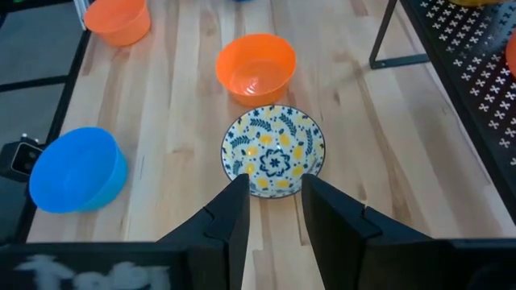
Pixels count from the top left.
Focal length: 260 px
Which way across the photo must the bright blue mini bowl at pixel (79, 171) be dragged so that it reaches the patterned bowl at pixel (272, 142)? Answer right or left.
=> Right
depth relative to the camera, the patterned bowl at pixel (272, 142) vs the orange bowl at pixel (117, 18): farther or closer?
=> Closer
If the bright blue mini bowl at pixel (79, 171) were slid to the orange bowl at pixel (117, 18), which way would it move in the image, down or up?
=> Up
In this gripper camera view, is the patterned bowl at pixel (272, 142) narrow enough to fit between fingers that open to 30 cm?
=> Yep
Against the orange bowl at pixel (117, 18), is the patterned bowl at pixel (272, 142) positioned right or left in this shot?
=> Right
